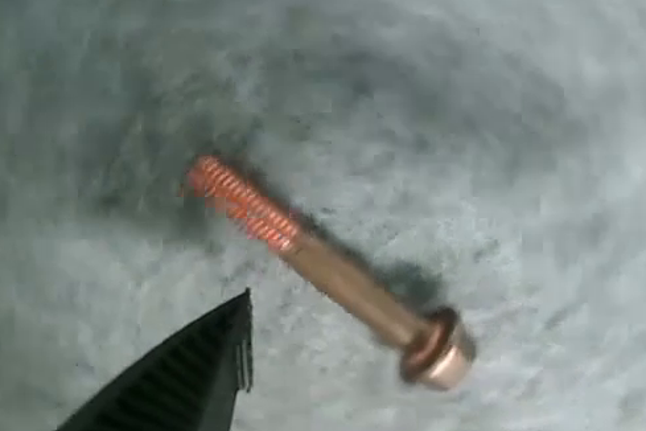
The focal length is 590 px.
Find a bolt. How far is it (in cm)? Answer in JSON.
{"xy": [329, 274], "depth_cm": 12.7}
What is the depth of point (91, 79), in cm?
12.7
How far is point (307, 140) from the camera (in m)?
0.130
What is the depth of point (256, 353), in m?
0.140
